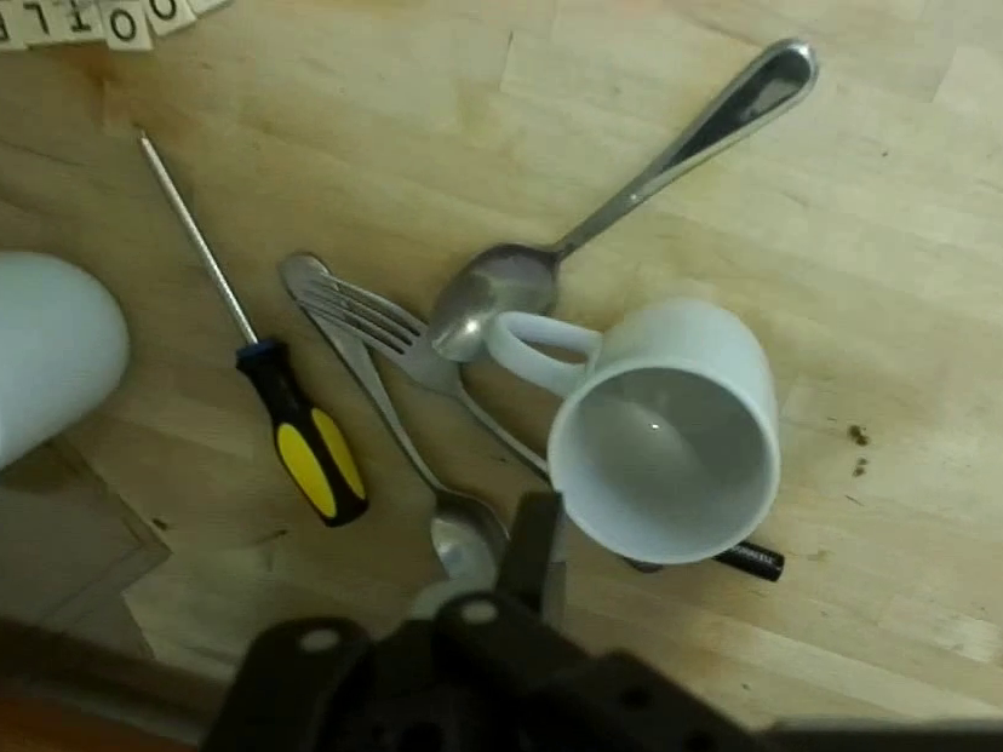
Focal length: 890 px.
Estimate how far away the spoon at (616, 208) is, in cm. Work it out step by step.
Physical span ≈ 19.3 cm
Edges: (431, 341), (817, 65)
Span in pixels = √((817 − 431)² + (341 − 65)²) = 475 px
Depth = focal length × physical span ÷ span in pixels = 890 × 19.3 ÷ 475 = 36.2 cm
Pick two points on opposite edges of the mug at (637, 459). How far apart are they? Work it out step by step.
Physical span ≈ 9.2 cm
Edges: (626, 316), (646, 561)
Span in pixels = √((646 − 626)² + (561 − 316)²) = 246 px
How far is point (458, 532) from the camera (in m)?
0.447
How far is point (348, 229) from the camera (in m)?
0.394
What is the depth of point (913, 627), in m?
0.450
